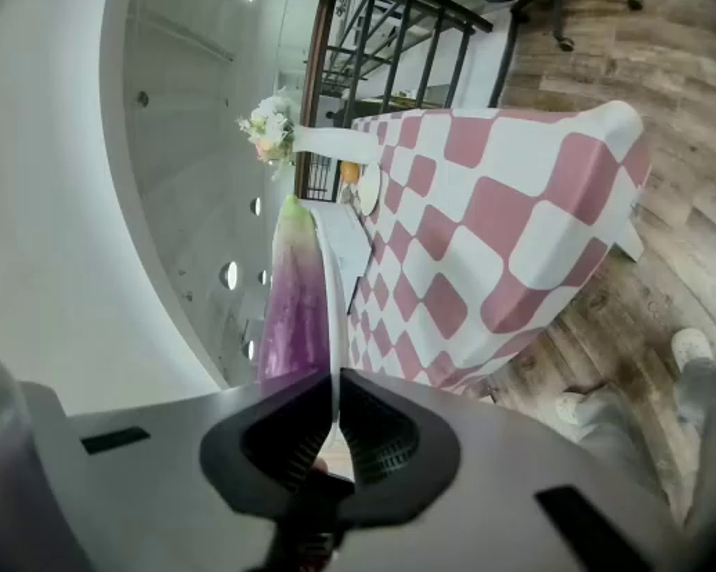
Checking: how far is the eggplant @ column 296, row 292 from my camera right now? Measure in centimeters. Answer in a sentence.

The distance between the lens and the eggplant @ column 296, row 292 is 11.1 centimeters.

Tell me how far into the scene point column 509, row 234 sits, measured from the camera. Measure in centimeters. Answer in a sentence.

The distance between the lens and point column 509, row 234 is 18.3 centimeters.

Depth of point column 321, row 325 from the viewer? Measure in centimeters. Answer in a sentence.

The distance between the lens and point column 321, row 325 is 11.0 centimeters.

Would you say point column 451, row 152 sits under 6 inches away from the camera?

No.

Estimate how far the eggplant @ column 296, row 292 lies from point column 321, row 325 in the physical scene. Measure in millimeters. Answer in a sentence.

The real-world distance between point column 321, row 325 and the eggplant @ column 296, row 292 is approximately 23 millimeters.

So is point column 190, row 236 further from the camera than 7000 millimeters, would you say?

No.

